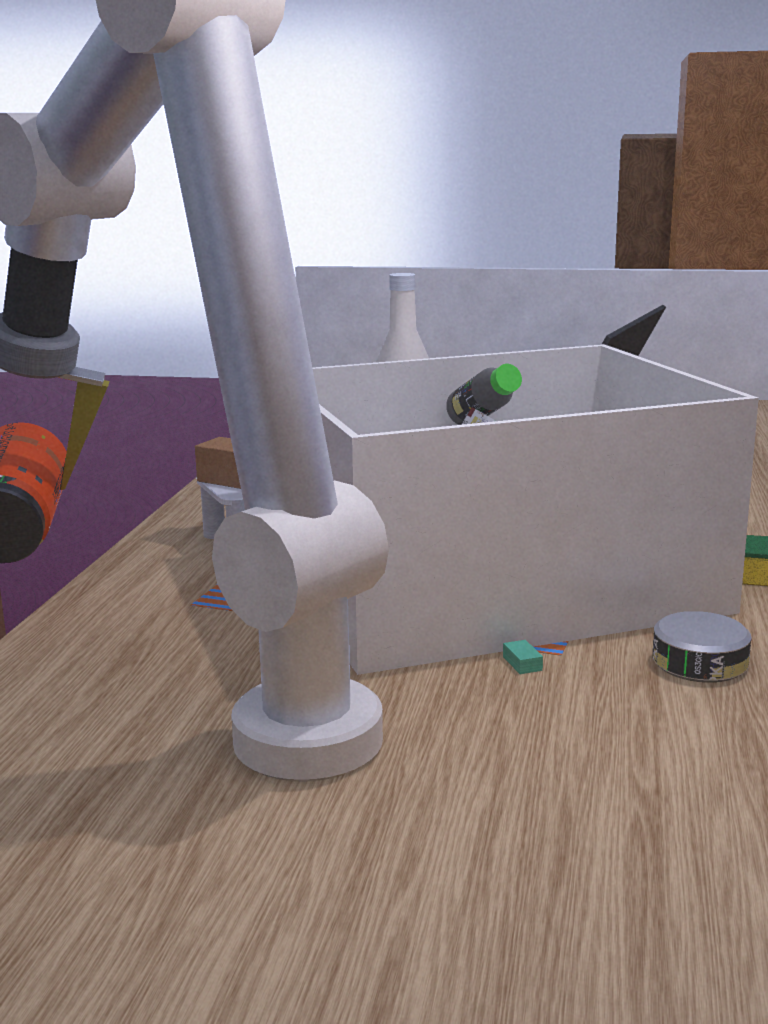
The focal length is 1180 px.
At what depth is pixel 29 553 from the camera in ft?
3.612

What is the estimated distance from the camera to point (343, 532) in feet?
2.841

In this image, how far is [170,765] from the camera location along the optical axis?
3.003 feet

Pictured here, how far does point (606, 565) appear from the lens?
1.110 meters

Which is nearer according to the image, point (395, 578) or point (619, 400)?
point (395, 578)

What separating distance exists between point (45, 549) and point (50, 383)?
2575 millimetres

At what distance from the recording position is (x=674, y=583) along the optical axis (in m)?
1.141

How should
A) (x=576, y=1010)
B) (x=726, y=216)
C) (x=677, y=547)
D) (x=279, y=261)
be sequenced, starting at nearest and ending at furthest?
(x=576, y=1010) < (x=279, y=261) < (x=677, y=547) < (x=726, y=216)

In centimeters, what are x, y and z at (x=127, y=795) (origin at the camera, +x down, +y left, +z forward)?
(21.1, 19.1, 87.5)

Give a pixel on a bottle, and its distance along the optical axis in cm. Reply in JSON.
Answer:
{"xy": [484, 392], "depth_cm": 122.9}

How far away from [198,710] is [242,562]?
0.650 ft

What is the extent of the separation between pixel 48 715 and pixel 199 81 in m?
0.528

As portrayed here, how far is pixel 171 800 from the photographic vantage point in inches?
34.18

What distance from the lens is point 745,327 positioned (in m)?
2.026

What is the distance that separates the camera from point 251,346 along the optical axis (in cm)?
83.0

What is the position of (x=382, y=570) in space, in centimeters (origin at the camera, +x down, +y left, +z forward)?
(4.5, 0.1, 90.4)

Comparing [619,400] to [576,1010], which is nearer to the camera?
[576,1010]

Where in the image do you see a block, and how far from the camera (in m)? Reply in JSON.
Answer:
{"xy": [522, 657], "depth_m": 1.057}

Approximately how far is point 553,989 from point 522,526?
473 millimetres
